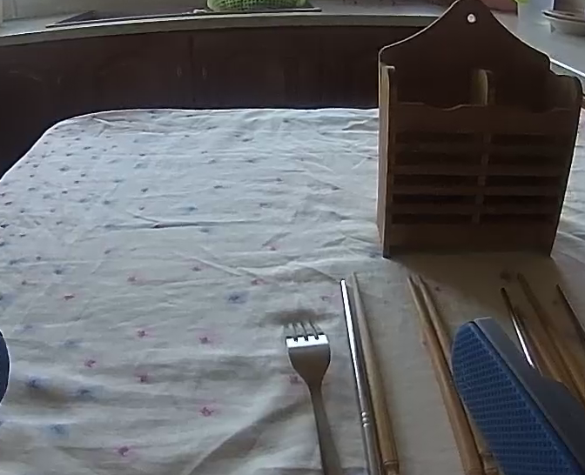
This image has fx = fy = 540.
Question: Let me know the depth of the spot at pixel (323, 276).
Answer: About 38.1 centimetres.

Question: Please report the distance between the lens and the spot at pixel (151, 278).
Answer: About 37.3 centimetres.

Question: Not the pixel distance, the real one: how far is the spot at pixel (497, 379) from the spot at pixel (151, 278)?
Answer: Around 31.1 centimetres, point to point.

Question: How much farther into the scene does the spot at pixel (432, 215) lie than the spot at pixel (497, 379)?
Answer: 29.4 centimetres farther.

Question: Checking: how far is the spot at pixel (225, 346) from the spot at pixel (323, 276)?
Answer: Just about 9.8 centimetres.

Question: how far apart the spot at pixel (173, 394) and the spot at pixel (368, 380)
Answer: Approximately 10.6 centimetres.

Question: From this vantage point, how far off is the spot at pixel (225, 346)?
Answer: It's 31.4 centimetres away.

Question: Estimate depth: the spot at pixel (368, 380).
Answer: It's roughly 28.9 centimetres from the lens.

